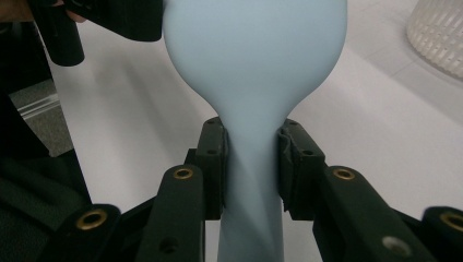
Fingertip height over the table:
0.067 meters
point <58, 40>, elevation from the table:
0.057 meters
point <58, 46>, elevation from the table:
0.054 meters
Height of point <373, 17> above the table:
0.000 meters
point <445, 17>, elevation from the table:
0.041 meters
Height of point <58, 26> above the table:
0.066 meters
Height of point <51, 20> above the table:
0.071 meters
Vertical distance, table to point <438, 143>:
0.000 meters
